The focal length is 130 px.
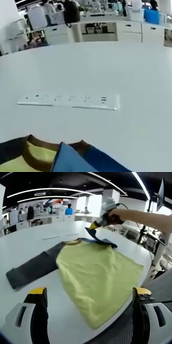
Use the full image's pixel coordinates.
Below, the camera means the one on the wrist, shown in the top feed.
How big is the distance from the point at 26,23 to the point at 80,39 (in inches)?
46.27

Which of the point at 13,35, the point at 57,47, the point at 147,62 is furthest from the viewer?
the point at 13,35

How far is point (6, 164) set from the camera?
197mm

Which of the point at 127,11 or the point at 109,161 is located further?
the point at 127,11

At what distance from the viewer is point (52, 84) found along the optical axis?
44.5 centimetres

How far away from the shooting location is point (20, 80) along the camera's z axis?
1.658 feet

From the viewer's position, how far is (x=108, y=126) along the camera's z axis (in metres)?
0.280

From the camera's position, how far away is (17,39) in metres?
2.307

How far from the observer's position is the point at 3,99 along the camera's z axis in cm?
40.5

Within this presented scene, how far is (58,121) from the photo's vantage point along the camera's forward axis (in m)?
0.300

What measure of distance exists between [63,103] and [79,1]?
5847 mm

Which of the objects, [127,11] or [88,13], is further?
[88,13]

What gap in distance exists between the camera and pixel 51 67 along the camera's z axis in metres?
0.571

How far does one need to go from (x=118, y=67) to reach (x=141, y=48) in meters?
0.314

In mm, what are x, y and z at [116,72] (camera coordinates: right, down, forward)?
(111, -50, 477)

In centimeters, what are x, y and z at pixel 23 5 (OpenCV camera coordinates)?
(-238.8, -380.6, 474.5)

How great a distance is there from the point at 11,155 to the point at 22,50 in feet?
8.673
